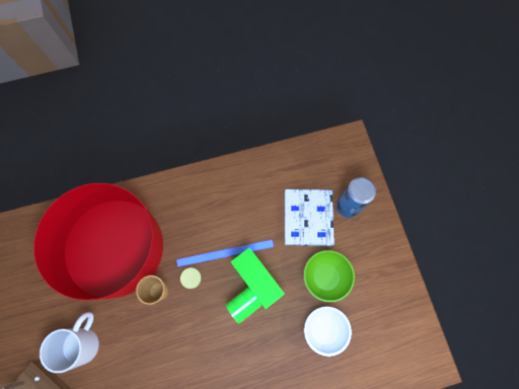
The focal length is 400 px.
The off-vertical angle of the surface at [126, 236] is 90°.
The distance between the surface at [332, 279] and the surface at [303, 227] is 12 cm.
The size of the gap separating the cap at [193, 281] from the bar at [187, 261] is 1 cm.
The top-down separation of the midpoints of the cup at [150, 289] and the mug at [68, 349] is 19 cm.
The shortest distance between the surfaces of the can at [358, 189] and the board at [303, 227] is 1 cm.
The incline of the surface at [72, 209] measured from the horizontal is 87°.
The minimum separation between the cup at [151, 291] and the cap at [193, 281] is 3 cm.
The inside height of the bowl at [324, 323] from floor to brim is 3 cm.
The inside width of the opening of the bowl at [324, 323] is 8 cm.
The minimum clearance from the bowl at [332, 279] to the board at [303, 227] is 2 cm.
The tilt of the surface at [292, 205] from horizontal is 0°.
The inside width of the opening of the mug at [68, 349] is 7 cm.
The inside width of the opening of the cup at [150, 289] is 5 cm.
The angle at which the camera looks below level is 74°.
